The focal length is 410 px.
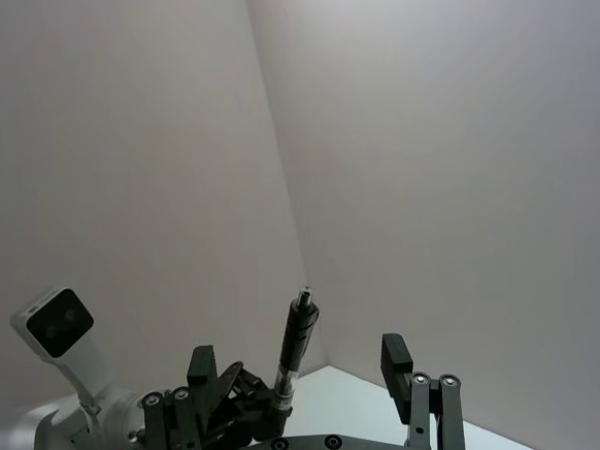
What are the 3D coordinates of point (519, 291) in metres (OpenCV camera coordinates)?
(0.279, 0.085, 0.520)

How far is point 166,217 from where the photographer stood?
2.682ft

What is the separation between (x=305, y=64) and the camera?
0.809 m

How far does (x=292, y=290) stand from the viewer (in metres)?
0.992

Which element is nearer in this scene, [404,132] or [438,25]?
[438,25]

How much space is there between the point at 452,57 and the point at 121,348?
74.8 centimetres

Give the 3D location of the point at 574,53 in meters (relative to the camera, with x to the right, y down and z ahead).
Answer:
(0.274, -0.172, 0.413)

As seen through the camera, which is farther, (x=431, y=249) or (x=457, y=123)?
(x=431, y=249)

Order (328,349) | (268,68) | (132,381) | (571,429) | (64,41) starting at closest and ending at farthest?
1. (571,429)
2. (64,41)
3. (132,381)
4. (268,68)
5. (328,349)

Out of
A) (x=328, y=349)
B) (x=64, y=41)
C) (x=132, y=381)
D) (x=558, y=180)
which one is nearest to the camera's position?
(x=558, y=180)

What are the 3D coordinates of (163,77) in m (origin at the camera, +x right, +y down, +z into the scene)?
(-0.276, -0.297, 0.814)

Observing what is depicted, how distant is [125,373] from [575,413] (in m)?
0.733

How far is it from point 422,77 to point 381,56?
0.089 m

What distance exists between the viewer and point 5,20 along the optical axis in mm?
671

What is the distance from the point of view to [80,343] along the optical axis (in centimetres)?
32.1

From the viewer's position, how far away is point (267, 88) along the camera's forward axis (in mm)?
948

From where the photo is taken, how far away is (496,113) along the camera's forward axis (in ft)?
1.623

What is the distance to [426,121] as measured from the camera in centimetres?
59.1

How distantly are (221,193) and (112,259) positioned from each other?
26.0 centimetres

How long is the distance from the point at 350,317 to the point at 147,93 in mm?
620

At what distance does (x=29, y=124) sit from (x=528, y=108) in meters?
0.762

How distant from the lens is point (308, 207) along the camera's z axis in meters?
0.924

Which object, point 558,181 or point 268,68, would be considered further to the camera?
point 268,68
